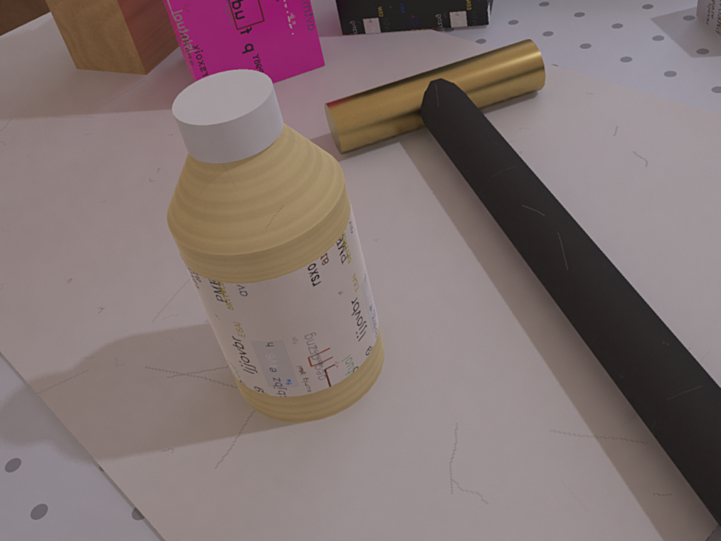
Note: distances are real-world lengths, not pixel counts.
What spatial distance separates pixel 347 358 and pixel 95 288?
14.9 cm

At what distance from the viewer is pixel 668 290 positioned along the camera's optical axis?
0.306m

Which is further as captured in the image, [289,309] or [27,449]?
[27,449]

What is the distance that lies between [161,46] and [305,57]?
11.1cm

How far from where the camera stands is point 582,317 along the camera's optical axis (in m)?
0.279

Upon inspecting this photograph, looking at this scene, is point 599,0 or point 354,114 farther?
point 599,0

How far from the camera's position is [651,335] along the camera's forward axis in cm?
25.9

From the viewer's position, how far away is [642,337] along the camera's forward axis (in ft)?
0.850

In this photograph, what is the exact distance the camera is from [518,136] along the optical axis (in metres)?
0.397

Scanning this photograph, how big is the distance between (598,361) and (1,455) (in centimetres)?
22.4

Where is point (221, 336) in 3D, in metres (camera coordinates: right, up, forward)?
(-0.047, -0.022, 0.274)

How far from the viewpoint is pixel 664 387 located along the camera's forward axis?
0.806 ft

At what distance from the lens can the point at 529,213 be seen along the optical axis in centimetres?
31.6

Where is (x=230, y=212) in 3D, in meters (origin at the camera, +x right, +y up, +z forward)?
(-0.038, 0.017, 0.236)

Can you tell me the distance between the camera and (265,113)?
22.9 centimetres

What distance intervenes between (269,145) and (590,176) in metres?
0.183
